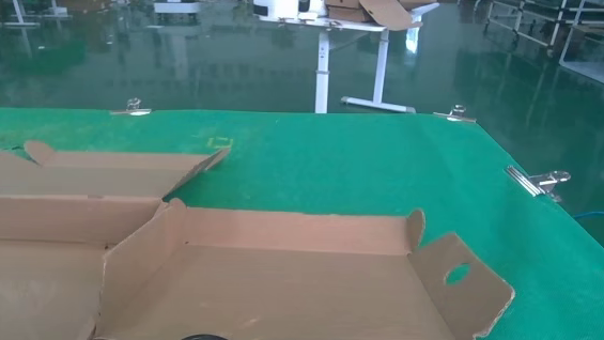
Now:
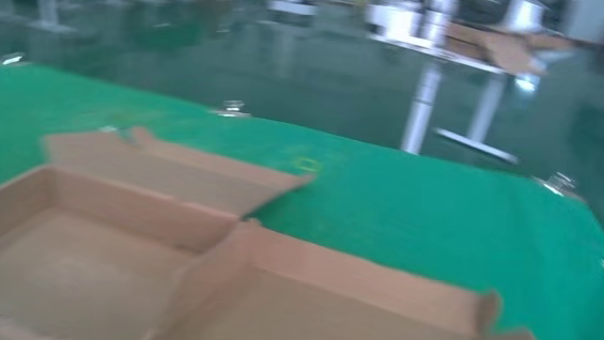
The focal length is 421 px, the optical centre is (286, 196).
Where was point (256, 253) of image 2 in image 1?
[186, 233]
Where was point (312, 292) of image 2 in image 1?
[251, 253]
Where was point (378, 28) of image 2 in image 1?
[263, 9]
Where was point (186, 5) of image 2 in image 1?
[61, 24]
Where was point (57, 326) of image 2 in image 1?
out of view
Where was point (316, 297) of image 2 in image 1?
[256, 257]
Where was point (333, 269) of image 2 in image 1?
[266, 229]
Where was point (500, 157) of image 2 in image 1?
[400, 111]
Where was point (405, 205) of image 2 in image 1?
[323, 159]
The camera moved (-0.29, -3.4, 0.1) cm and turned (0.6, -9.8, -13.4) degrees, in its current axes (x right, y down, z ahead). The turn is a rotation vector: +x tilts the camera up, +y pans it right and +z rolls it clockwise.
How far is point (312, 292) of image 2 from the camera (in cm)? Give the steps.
Match in image 1: (251, 253)
Lens distortion: small
Corrected for the turn = (251, 253) rotated by (-0.6, 9.8, 13.4) degrees = (310, 256)
Shift in y = 256 - 292 = -36 px
Pixels from centre = 256 - 196 = 60 px
Depth = (focal length × move down - pixels from centre × move ahead) / shift = (421 × (-3.4) - 60 × 0.1) / (-36) = (-1431.4 - 6) / (-36) = -1437.4 / (-36) = 39.9 cm
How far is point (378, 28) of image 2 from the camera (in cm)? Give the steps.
Match in image 1: (263, 9)
Lens distortion: small
Corrected for the turn = (263, 9) rotated by (-0.6, 9.8, 13.4) degrees = (379, 20)
Shift in y = 20 - 28 = -8 px, too small to triangulate
Estimated depth ≈ 156.6 cm
